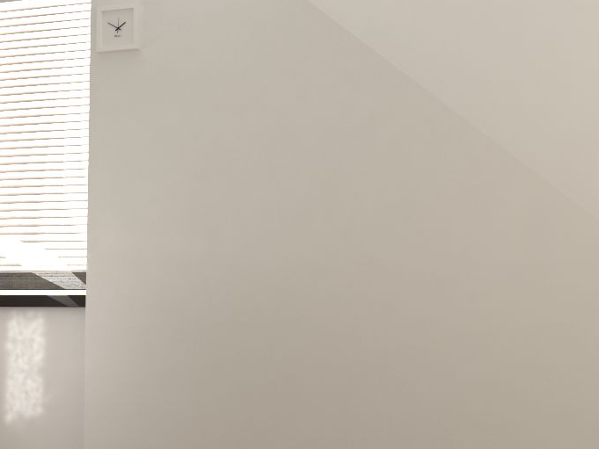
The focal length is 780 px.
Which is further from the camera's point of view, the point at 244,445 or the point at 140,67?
the point at 140,67

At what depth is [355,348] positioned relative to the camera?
2729 mm

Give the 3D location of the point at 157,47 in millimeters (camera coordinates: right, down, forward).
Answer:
(-545, -680, 3082)

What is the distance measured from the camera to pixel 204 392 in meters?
2.90

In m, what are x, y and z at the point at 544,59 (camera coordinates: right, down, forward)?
(0.83, -0.56, 2.60)

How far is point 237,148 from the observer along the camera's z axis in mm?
2939

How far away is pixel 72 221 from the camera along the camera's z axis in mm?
3506

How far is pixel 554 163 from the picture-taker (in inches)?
101

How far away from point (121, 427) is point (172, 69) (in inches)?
54.2

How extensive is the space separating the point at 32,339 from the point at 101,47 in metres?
1.22

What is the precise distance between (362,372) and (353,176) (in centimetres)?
70

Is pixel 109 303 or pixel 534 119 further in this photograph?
pixel 109 303

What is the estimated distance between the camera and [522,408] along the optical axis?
99.6 inches

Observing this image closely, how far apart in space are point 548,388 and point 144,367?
4.87ft

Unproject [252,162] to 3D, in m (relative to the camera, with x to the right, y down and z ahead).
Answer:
(-0.17, -0.23, 2.92)

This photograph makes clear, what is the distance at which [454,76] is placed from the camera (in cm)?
270

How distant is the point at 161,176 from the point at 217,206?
0.86ft

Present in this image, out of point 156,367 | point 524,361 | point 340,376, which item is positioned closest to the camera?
point 524,361

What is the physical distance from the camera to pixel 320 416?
2751 millimetres

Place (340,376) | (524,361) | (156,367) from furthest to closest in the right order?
(156,367), (340,376), (524,361)

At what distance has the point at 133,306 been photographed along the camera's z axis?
302cm

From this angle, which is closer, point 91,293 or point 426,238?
point 426,238

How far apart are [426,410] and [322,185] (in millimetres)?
874
